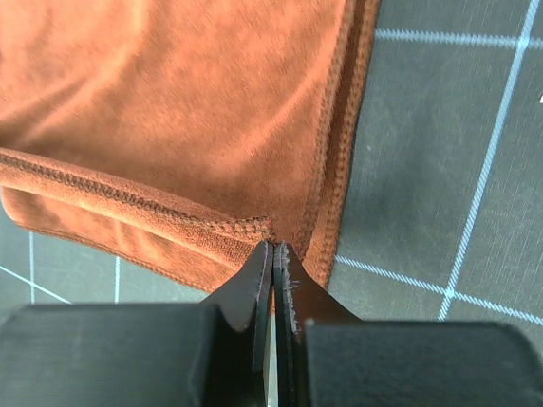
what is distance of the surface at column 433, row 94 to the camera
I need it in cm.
16.0
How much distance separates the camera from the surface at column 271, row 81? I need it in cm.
19.0
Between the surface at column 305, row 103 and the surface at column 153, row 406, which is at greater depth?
surface at column 305, row 103
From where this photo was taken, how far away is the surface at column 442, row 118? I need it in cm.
15.9
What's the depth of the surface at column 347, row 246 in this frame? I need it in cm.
18.8
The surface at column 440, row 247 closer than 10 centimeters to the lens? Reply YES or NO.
NO
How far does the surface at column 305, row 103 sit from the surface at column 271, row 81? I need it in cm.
2.3
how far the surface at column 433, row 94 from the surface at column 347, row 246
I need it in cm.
8.1
